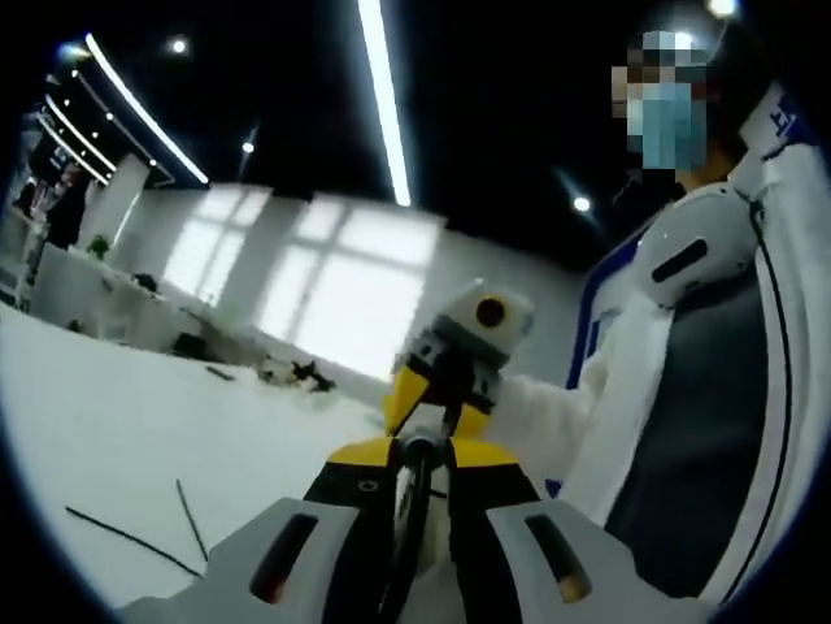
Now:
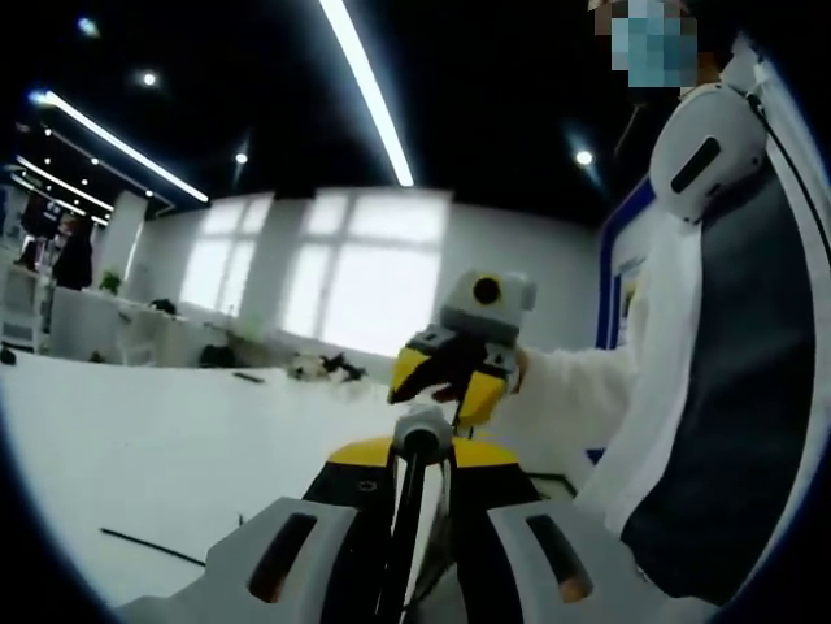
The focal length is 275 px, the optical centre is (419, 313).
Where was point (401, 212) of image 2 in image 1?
[393, 230]
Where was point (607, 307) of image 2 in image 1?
[582, 350]
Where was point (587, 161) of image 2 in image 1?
[585, 208]
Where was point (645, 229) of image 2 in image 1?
[631, 281]
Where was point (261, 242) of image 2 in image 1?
[251, 235]
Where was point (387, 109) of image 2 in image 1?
[398, 127]
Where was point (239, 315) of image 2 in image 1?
[217, 305]
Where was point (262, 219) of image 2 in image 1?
[257, 212]
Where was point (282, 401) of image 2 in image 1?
[249, 402]
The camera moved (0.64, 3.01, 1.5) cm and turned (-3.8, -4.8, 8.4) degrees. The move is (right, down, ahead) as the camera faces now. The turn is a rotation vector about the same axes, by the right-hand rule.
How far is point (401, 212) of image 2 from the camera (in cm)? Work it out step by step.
Same point in image 1: (393, 230)
Lens distortion: small
Without the rotation = (393, 230) rotated by (3.8, 4.8, -8.4) degrees = (402, 213)
Disparity in x = 402 − 401 = 1 px, too small to triangulate
Estimated depth ≈ 275.2 cm
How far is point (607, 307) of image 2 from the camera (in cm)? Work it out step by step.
Same point in image 1: (582, 350)
Lens distortion: too large to triangulate
Estimated depth ≈ 203.9 cm
